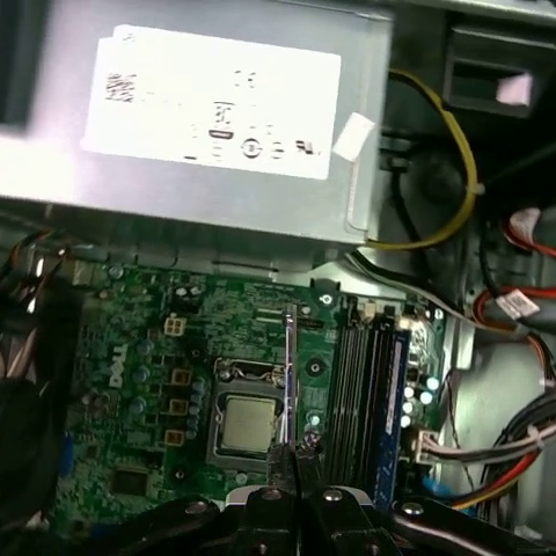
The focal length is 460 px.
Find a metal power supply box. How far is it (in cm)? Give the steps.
Pixel: (221, 121)
Opposite edges: (5, 109), (378, 136)
Size in pixels = √((378 - 5)² + (136 - 109)²) = 374 px
Real size ≈ 12.0 cm
Depth = focal length × real size / size in pixels = 460 × 12.0 / 374 = 14.8 cm
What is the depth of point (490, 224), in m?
0.29
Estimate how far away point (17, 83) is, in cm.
14.5
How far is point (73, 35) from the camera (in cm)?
14.7
